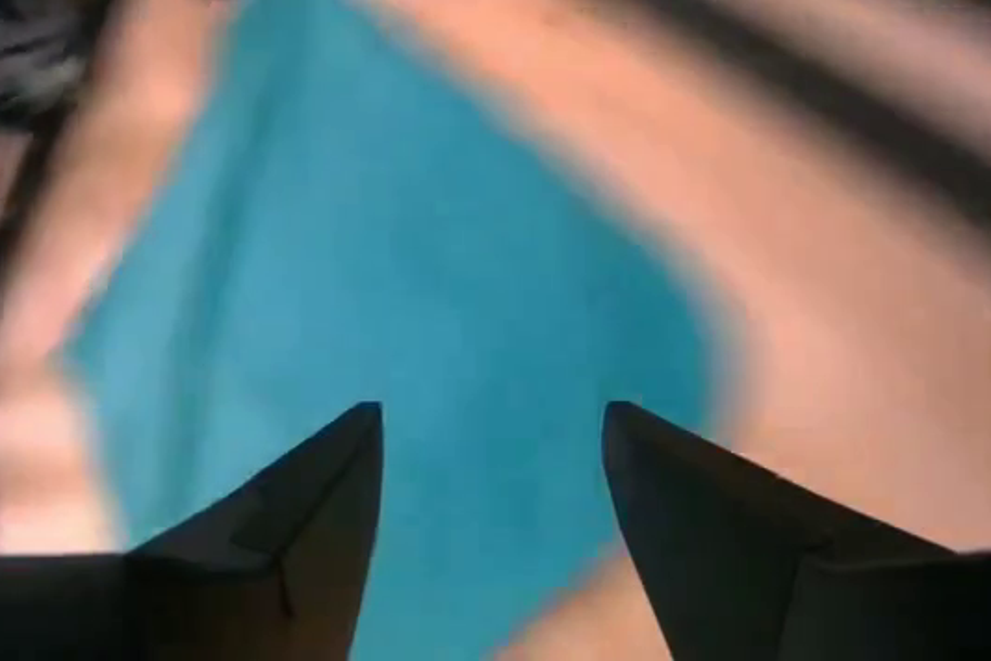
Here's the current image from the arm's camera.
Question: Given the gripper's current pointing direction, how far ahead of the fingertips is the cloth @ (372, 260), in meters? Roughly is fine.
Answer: 0.22 meters

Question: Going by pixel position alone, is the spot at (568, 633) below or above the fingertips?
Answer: Below

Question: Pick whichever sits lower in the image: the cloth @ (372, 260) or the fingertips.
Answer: The fingertips

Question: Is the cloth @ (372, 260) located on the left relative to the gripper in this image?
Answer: Yes

